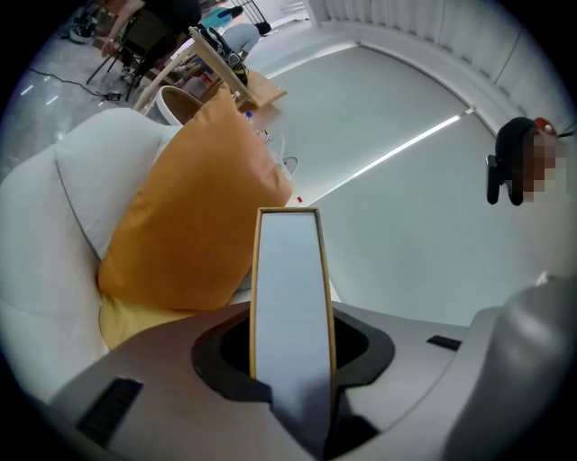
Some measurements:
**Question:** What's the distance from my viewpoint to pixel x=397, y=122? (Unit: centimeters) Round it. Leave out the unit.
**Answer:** 70

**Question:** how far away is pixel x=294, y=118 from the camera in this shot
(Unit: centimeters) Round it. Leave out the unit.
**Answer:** 99

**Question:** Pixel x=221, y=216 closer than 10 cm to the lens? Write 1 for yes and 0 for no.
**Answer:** 0

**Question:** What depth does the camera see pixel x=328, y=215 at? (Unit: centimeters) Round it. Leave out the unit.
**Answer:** 81

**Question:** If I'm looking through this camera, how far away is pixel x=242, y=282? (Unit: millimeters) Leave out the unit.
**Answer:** 480

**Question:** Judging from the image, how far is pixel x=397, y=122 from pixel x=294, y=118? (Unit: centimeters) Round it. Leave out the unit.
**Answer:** 83

